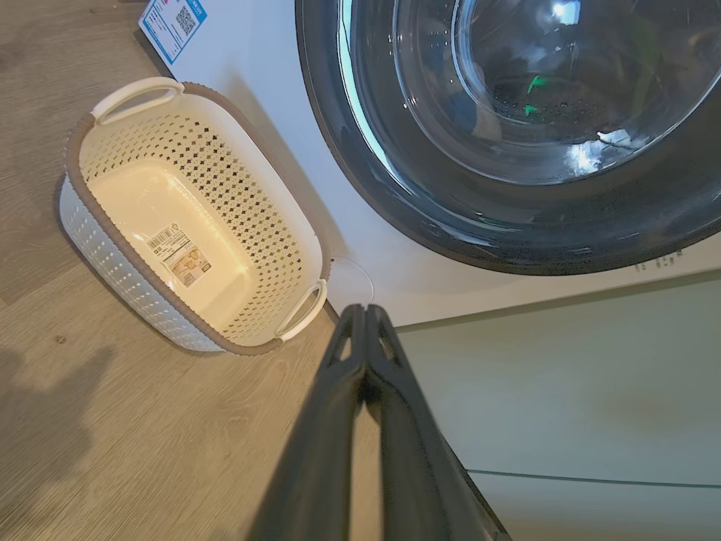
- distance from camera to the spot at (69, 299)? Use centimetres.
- 41.2 centimetres
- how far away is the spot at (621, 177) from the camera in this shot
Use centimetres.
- 34.7 centimetres
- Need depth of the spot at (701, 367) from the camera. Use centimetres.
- 45.0 centimetres
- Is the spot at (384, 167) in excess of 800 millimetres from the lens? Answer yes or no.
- no
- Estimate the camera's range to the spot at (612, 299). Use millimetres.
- 450 millimetres
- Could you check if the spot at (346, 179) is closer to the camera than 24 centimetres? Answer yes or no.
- no
